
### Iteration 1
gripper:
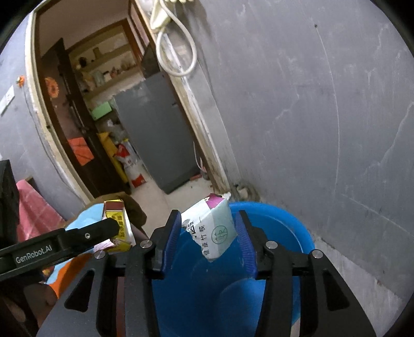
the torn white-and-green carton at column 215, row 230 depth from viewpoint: 0.119 metres.
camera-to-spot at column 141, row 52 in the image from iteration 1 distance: 1.391 metres.

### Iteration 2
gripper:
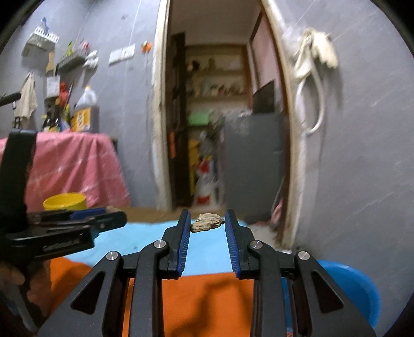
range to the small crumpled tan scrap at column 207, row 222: 0.118 metres.
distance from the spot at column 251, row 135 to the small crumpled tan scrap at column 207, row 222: 1.045 metres.
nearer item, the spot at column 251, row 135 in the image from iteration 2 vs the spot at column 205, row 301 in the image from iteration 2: The spot at column 205, row 301 in the image from iteration 2.
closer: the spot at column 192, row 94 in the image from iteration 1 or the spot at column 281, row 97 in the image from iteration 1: The spot at column 281, row 97 in the image from iteration 1.
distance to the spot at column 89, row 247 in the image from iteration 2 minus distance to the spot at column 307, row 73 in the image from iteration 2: -0.416 metres.
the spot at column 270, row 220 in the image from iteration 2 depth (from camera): 1.155 metres.
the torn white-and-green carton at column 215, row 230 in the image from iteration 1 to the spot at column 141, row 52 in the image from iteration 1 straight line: 2.108 metres.
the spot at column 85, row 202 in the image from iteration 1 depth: 0.643 metres.
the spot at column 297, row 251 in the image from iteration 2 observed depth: 0.766 metres.
